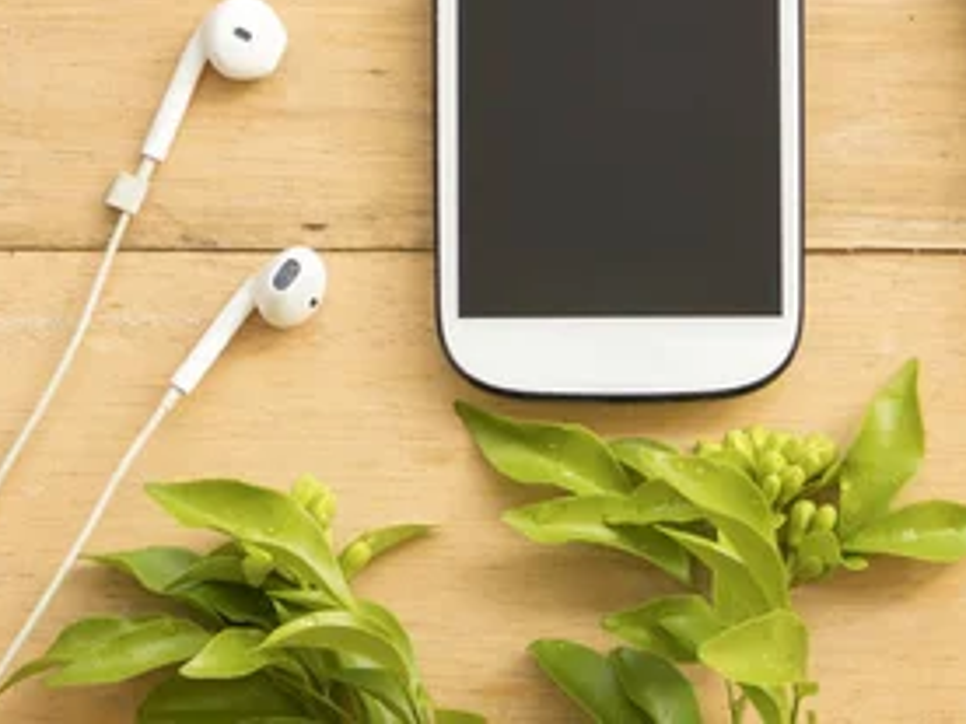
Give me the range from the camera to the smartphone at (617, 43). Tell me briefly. The smartphone at (617, 43) lies at roughly 0.618m from the camera.
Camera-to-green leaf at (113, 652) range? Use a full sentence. Judging by eye, the green leaf at (113, 652) is 0.583m from the camera.
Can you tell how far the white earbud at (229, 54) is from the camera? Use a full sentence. From the lens, the white earbud at (229, 54) is about 0.612m away.
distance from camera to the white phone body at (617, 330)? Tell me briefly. The white phone body at (617, 330) sits 0.611m from the camera.
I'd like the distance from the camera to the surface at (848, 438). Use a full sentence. The camera's distance to the surface at (848, 438) comes out to 0.617m.
